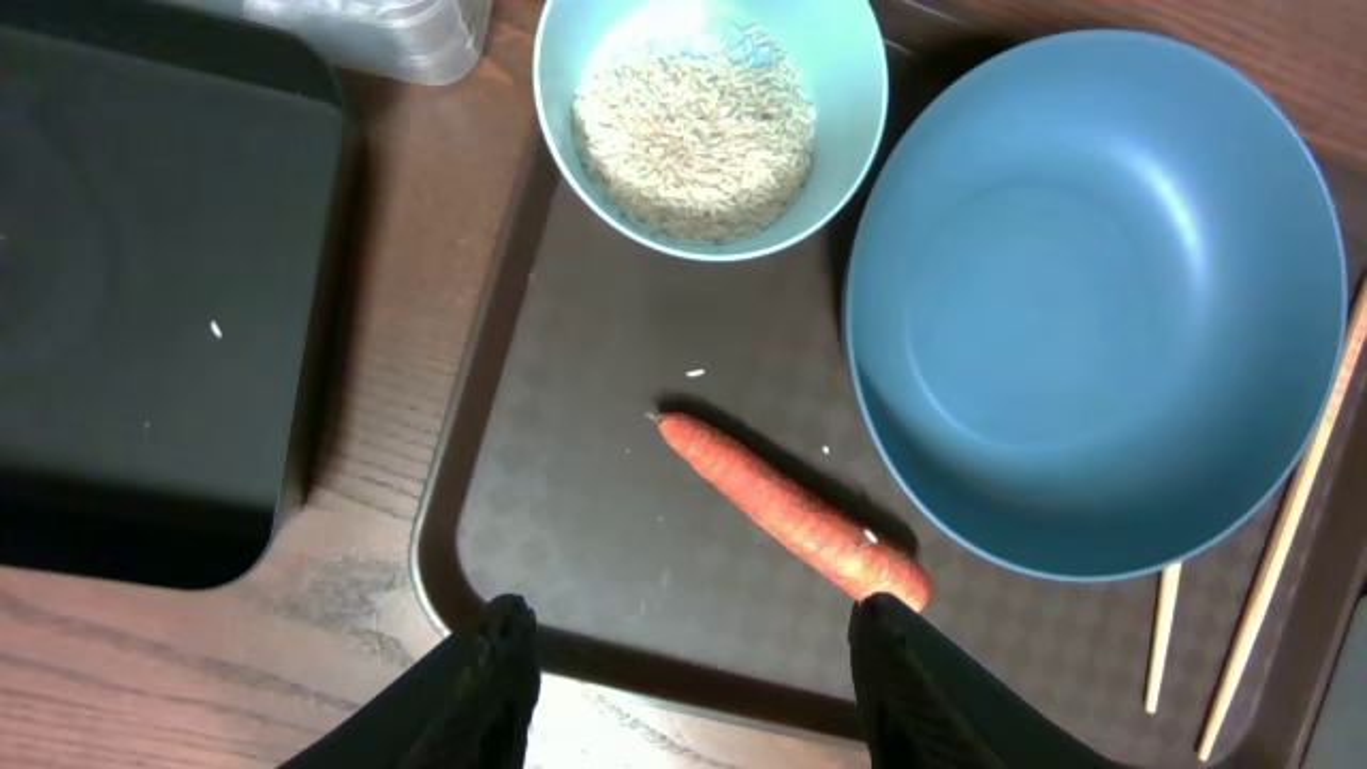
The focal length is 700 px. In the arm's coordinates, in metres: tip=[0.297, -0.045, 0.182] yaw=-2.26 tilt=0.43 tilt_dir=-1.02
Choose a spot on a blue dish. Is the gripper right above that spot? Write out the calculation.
Blue dish: pixel (1090, 300)
Where the gripper would land: (618, 444)
Offset right in the picture ≈ 0.203 m
Offset up in the picture ≈ 0.062 m
Picture right, in the arm's axes = (cos(yaw), sin(yaw)) = (cos(-2.26), sin(-2.26)) = (-0.636, -0.772)
Picture up, in the arm's axes = (-sin(yaw), cos(yaw)) = (0.772, -0.636)
Move = offset right · picture right + offset up · picture up = 0.203 · (-0.636, -0.772) + 0.062 · (0.772, -0.636) = (-0.081, -0.196) m
Goal = tip + move = (0.297, -0.045) + (-0.081, -0.196) = (0.216, -0.241) m
Distance to move = √((-0.081)² + (-0.196)²) = 0.212 m
Lined up (within 0.02 m)? 0.212 ≥ 0.02, so no
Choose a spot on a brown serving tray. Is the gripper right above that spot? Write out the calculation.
Brown serving tray: pixel (560, 560)
Where the gripper would land: (618, 444)
Offset right in the picture ≈ -0.023 m
Offset up in the picture ≈ -0.048 m
Picture right, in the arm's axes = (cos(yaw), sin(yaw)) = (cos(-2.26), sin(-2.26)) = (-0.636, -0.772)
Picture up, in the arm's axes = (-sin(yaw), cos(yaw)) = (0.772, -0.636)
Move = offset right · picture right + offset up · picture up = -0.023 · (-0.636, -0.772) + (-0.048) · (0.772, -0.636) = (-0.022, 0.048) m
Goal = tip + move = (0.297, -0.045) + (-0.022, 0.048) = (0.275, 0.003) m
Distance to move = √((-0.022)² + 0.048²) = 0.053 m
Lined up (within 0.02 m)? 0.053 ≥ 0.02, so no
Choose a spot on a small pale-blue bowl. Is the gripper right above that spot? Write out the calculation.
Small pale-blue bowl: pixel (859, 107)
Where the gripper would land: (618, 444)
Offset right in the picture ≈ 0.082 m
Offset up in the picture ≈ 0.125 m
Picture right, in the arm's axes = (cos(yaw), sin(yaw)) = (cos(-2.26), sin(-2.26)) = (-0.636, -0.772)
Picture up, in the arm's axes = (-sin(yaw), cos(yaw)) = (0.772, -0.636)
Move = offset right · picture right + offset up · picture up = 0.082 · (-0.636, -0.772) + 0.125 · (0.772, -0.636) = (0.044, -0.143) m
Goal = tip + move = (0.297, -0.045) + (0.044, -0.143) = (0.341, -0.188) m
Distance to move = √(0.044² + (-0.143)²) = 0.150 m
Lined up (within 0.02 m)? 0.150 ≥ 0.02, so no
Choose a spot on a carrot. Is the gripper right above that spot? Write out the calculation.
Carrot: pixel (791, 509)
Where the gripper would land: (618, 444)
Offset right in the picture ≈ 0.065 m
Offset up in the picture ≈ -0.023 m
Picture right, in the arm's axes = (cos(yaw), sin(yaw)) = (cos(-2.26), sin(-2.26)) = (-0.636, -0.772)
Picture up, in the arm's axes = (-sin(yaw), cos(yaw)) = (0.772, -0.636)
Move = offset right · picture right + offset up · picture up = 0.065 · (-0.636, -0.772) + (-0.023) · (0.772, -0.636) = (-0.059, -0.036) m
Goal = tip + move = (0.297, -0.045) + (-0.059, -0.036) = (0.238, -0.081) m
Distance to move = √((-0.059)² + (-0.036)²) = 0.069 m
Lined up (within 0.02 m)? 0.069 ≥ 0.02, so no
